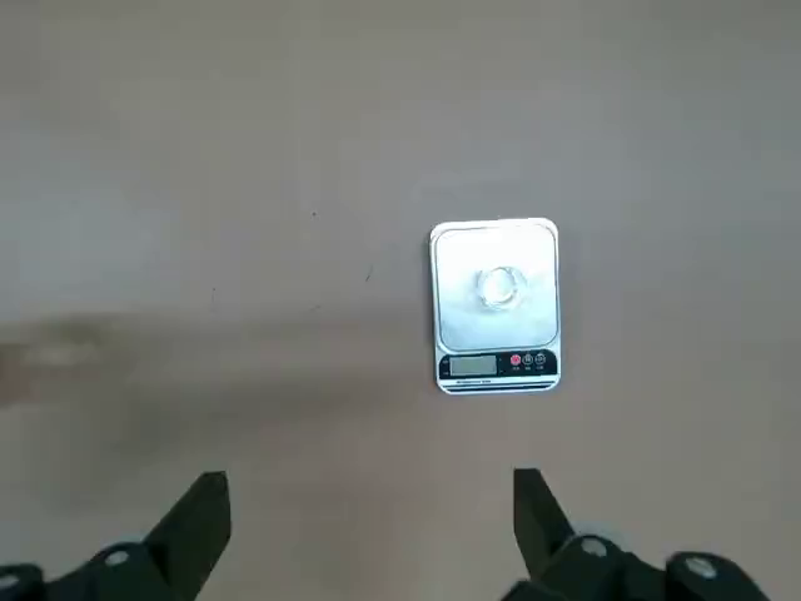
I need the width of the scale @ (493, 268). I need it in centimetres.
Maybe 14.1 cm.
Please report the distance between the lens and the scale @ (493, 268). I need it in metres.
0.549 m, roughly.
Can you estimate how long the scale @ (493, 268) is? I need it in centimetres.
It's about 20.2 cm long.
